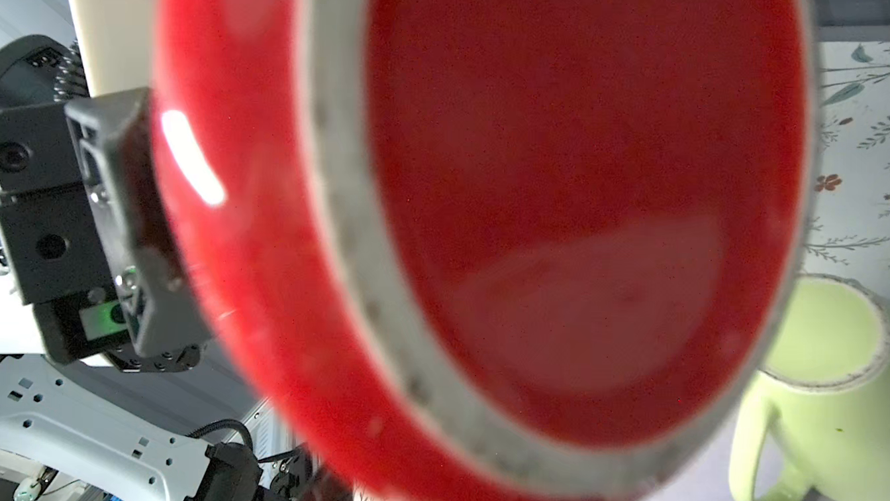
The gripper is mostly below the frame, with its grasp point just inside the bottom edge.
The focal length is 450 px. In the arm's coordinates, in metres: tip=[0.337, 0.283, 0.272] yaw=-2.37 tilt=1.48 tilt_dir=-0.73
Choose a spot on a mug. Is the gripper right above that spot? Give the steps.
Mug: pixel (850, 401)
Spot straight below the gripper: below the picture
Error right in the picture ≈ 0.096 m
Error up in the picture ≈ 0.063 m
Picture right, in the arm's axes = (cos(yaw), sin(yaw)) = (cos(-2.37), sin(-2.37)) = (-0.717, -0.697)
Picture up, in the arm's axes = (-sin(yaw), cos(yaw)) = (0.697, -0.717)
Move = error right × picture right + error up × picture up = 0.096 × (-0.717, -0.697) + 0.063 × (0.697, -0.717) = (-0.025, -0.112) m
Target = tip + move = (0.337, 0.283) + (-0.025, -0.112) = (0.312, 0.171) m
Length of the move = √((-0.025)² + (-0.112)²) = 0.115 m
Lined up (within 0.02 m)? 0.115 ≥ 0.02, so no
